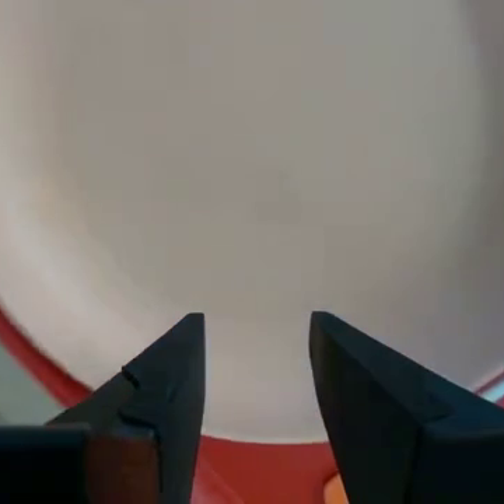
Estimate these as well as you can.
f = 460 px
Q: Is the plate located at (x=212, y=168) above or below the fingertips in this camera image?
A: above
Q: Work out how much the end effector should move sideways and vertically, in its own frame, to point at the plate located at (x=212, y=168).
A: left 1.4 cm and up 2.2 cm
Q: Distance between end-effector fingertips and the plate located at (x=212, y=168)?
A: 10.3 cm
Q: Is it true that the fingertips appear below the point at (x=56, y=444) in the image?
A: no
